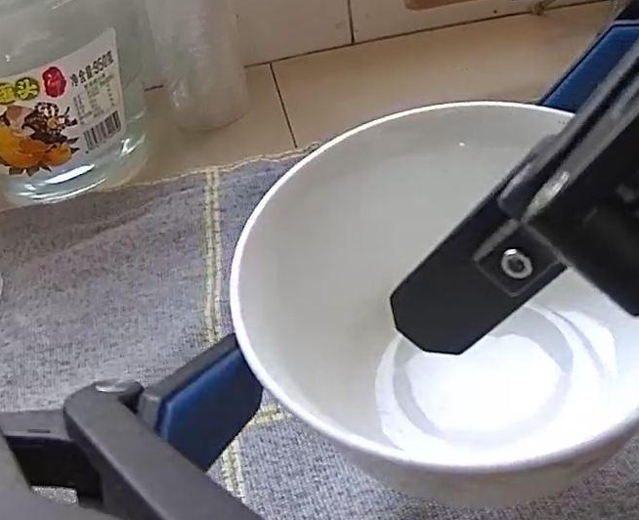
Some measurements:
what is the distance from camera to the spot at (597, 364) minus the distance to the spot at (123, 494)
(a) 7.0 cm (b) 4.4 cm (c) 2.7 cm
a

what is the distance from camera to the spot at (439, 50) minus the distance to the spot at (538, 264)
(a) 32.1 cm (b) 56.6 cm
a

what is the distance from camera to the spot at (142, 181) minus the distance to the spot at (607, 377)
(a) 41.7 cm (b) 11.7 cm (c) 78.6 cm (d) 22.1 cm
d

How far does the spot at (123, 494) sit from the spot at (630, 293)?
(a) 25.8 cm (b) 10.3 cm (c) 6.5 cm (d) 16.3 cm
c

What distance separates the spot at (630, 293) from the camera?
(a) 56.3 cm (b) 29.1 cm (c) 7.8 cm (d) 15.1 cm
c

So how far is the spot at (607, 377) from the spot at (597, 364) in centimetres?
0.6 cm.

